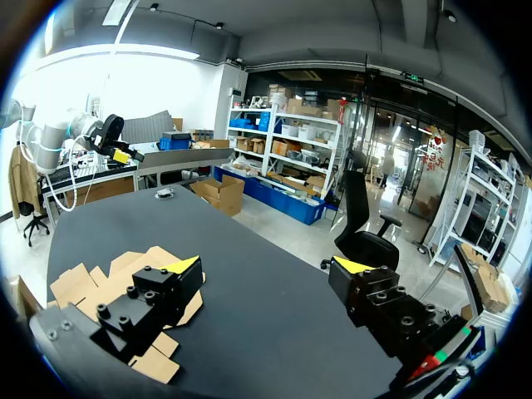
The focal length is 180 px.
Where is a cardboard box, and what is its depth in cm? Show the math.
Location: (283, 145)
Edges: (273, 145), (298, 151)
Span in the image = √((298 - 273)² + (151 - 145)²) = 26 px
Real span ≈ 42.6 cm
Distance from the camera = focal length × real span / span in the image = 180 × 42.6 / 26 = 294.9 cm
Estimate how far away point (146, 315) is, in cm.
4.3
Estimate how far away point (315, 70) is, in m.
2.809
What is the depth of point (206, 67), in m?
2.804
